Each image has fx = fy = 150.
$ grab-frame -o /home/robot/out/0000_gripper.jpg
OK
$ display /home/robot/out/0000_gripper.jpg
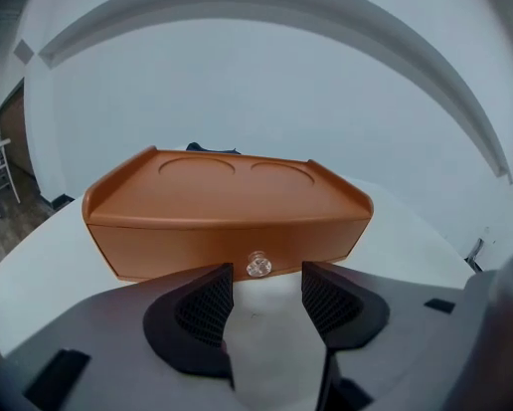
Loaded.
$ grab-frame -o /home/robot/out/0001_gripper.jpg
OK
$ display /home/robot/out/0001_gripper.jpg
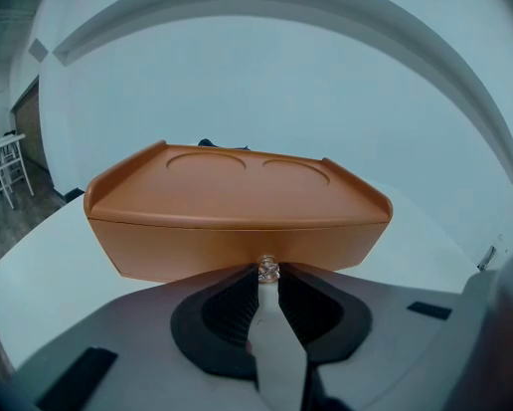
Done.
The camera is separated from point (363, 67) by forty centimetres.
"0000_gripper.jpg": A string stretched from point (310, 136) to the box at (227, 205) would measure sixty-seven centimetres.
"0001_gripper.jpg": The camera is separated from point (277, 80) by fifty centimetres.
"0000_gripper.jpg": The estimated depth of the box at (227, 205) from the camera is eleven centimetres.
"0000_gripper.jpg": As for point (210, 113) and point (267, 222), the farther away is point (210, 113).
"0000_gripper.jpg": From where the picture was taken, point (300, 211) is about eleven centimetres away.
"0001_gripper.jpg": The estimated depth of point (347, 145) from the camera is fifty-nine centimetres.
